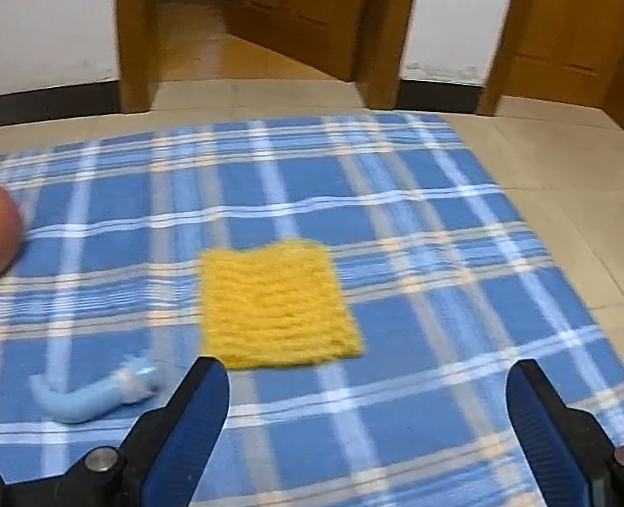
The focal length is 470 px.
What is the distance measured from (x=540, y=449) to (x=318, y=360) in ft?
0.535

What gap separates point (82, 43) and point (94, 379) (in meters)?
1.469

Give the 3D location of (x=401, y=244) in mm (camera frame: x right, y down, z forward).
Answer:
(61, -6, 313)

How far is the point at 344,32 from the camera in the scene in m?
1.677

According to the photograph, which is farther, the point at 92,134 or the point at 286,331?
the point at 92,134

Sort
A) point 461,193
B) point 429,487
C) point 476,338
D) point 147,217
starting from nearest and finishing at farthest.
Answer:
1. point 429,487
2. point 476,338
3. point 147,217
4. point 461,193

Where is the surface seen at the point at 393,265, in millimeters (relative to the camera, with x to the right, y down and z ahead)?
(53, 8, 300)

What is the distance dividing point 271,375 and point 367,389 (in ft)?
0.166

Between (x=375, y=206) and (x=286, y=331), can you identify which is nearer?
(x=286, y=331)

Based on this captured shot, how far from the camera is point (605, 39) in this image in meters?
1.703

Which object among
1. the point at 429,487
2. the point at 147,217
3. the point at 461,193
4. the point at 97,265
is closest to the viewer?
the point at 429,487

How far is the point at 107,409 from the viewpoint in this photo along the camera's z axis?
0.685 feet

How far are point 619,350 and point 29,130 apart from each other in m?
1.967

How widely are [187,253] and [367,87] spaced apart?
1481 millimetres

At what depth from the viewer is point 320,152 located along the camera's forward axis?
386 millimetres

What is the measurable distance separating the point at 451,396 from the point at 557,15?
200.4 cm

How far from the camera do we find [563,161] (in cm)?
152.7

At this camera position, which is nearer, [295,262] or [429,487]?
[429,487]

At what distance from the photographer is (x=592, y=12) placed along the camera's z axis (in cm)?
159.8

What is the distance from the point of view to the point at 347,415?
224 mm

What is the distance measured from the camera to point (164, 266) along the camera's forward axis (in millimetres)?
285

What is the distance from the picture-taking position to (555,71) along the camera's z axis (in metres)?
1.809

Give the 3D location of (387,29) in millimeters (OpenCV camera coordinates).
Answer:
(238, -752, 1423)
